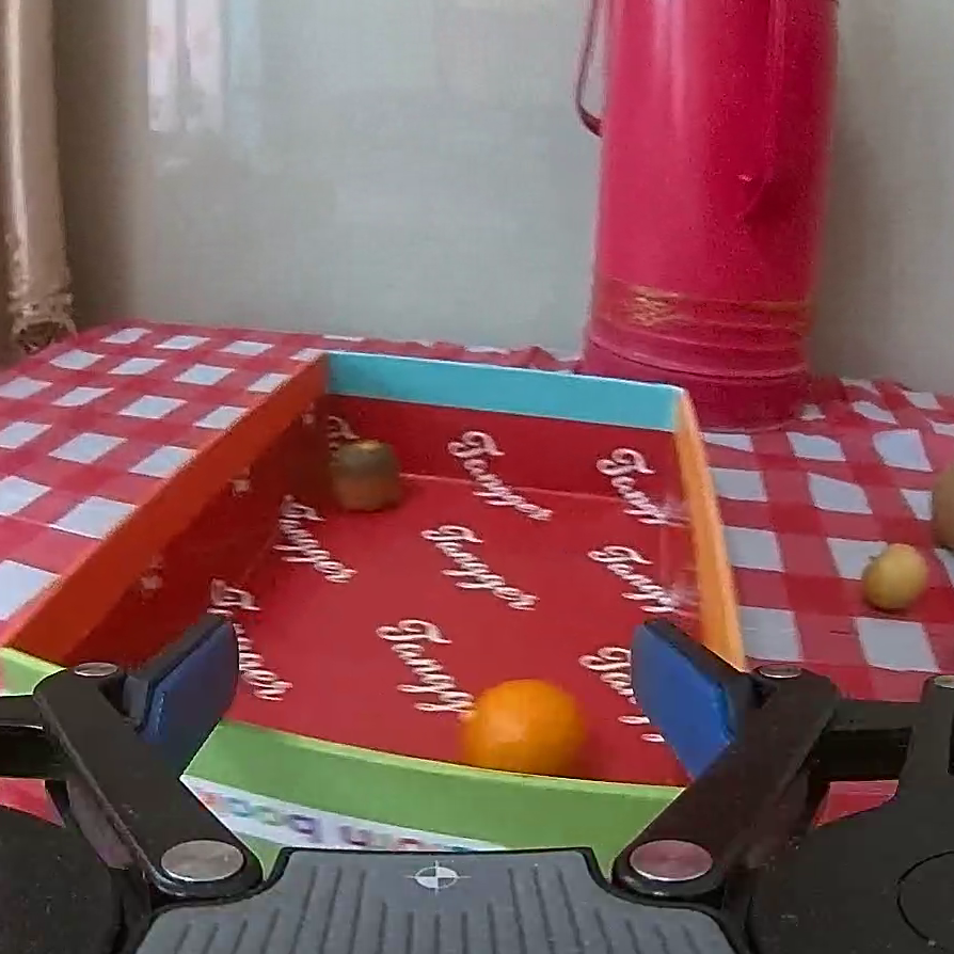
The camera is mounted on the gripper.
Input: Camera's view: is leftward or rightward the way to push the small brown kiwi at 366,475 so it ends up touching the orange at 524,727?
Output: Rightward
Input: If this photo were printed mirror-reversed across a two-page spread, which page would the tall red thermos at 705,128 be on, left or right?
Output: Left
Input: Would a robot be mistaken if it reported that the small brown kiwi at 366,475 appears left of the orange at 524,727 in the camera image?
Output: No
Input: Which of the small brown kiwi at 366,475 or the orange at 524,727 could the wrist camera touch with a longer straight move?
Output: The small brown kiwi
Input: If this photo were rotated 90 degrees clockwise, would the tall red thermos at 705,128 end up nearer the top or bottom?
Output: Bottom
